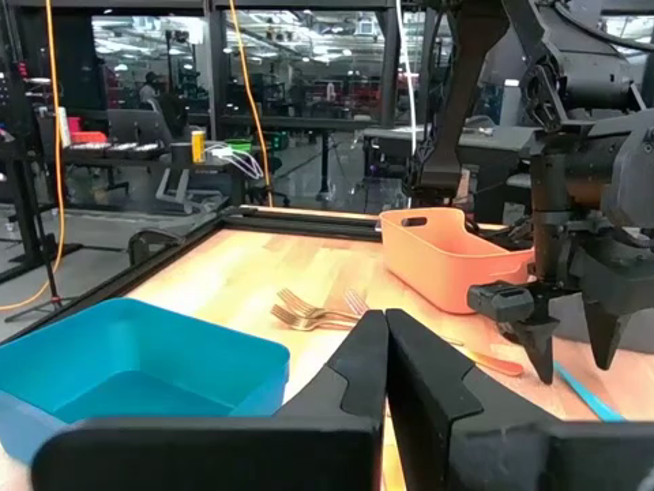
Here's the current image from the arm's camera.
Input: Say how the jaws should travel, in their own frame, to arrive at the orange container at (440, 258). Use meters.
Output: Right by 0.103 meters / down by 0.126 meters / forward by 0.374 meters
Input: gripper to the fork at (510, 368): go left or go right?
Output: Right
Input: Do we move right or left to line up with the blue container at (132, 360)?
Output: Left
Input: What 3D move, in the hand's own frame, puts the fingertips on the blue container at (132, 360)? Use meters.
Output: Left by 0.198 meters / down by 0.172 meters / forward by 0.239 meters
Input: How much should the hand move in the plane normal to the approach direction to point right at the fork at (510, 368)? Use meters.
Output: Right by 0.150 meters / down by 0.193 meters
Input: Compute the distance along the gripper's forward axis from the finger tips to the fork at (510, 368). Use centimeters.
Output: Approx. 25.8 centimeters
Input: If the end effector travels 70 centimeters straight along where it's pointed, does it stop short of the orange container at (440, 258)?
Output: Nope
